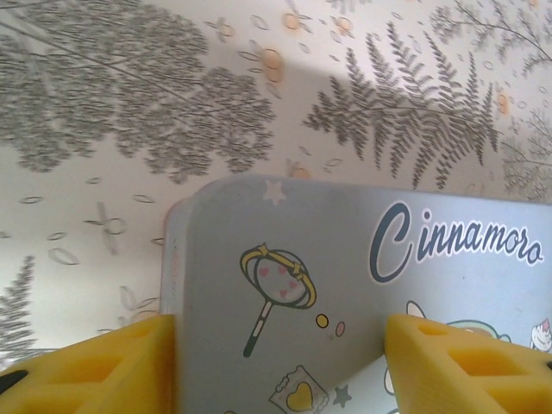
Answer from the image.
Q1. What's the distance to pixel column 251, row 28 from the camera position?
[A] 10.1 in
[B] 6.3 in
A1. B

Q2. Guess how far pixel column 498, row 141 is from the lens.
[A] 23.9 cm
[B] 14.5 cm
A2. A

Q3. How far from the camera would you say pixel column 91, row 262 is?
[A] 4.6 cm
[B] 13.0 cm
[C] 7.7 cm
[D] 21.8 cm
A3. B

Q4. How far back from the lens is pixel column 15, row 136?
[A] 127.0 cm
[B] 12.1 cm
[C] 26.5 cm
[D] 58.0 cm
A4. B

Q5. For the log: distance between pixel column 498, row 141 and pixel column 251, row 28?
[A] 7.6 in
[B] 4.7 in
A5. A

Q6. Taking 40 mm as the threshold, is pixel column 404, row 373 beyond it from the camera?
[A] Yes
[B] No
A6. A

